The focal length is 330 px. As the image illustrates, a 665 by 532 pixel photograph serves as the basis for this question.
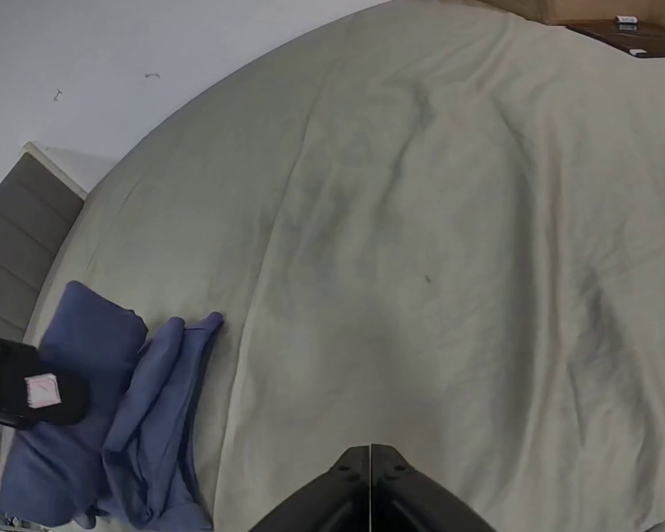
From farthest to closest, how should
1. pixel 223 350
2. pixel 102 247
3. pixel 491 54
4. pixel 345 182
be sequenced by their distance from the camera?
pixel 102 247, pixel 491 54, pixel 345 182, pixel 223 350

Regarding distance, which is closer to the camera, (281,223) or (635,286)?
(635,286)

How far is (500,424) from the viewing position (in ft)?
0.44

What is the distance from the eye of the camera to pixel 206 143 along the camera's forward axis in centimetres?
55.0

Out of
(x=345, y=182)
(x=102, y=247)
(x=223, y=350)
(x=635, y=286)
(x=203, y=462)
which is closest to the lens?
(x=635, y=286)

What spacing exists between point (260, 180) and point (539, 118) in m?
0.29

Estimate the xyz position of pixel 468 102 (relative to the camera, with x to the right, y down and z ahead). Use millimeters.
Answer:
(131, -171, 290)

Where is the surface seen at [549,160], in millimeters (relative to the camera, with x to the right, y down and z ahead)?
(163, -88, 209)

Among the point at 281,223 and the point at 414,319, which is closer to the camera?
the point at 414,319

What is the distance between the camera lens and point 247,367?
0.726 ft

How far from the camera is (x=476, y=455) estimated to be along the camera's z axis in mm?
130

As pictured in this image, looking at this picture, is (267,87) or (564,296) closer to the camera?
(564,296)

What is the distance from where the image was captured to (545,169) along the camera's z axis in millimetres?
206

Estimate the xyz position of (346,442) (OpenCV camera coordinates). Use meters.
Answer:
(0.006, 0.097, 0.163)

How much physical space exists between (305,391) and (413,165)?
0.20 metres

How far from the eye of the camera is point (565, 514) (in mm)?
92

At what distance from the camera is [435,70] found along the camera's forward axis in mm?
360

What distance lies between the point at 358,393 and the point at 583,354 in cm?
12.8

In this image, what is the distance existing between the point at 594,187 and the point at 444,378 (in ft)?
0.58

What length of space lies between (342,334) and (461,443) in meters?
0.10

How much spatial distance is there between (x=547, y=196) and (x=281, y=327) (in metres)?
0.21

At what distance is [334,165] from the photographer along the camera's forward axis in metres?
0.31

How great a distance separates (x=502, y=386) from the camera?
5.64 inches
